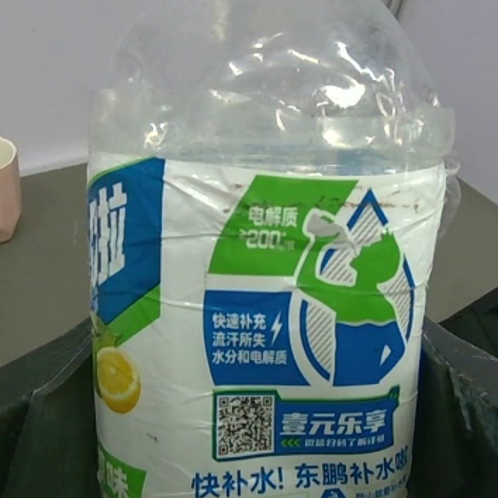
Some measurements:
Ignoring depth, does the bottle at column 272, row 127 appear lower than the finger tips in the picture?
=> no
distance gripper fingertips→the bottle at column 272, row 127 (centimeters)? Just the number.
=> 8
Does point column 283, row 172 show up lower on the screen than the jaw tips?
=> no
